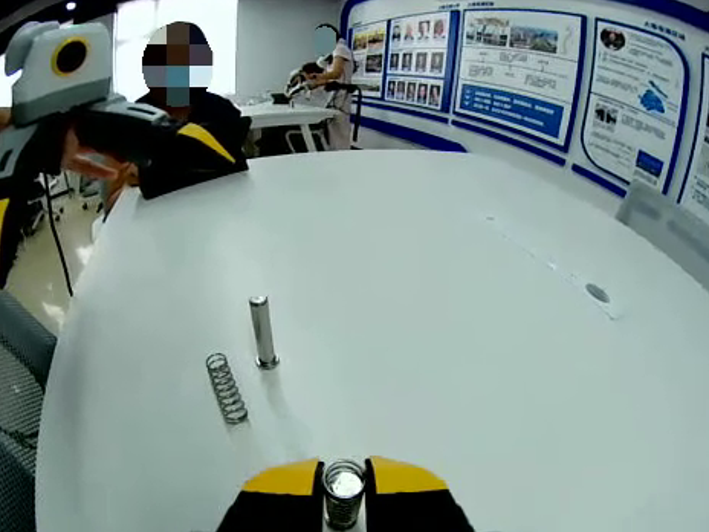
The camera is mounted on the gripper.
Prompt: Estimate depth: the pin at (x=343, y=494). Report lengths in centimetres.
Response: It's roughly 9.1 cm from the lens.

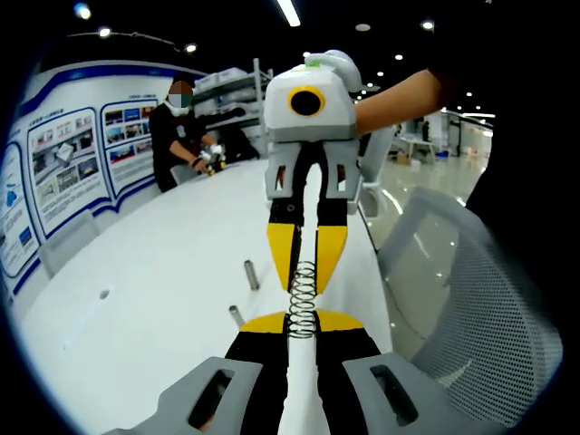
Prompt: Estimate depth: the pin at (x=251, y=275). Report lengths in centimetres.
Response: It's roughly 29.5 cm from the lens.

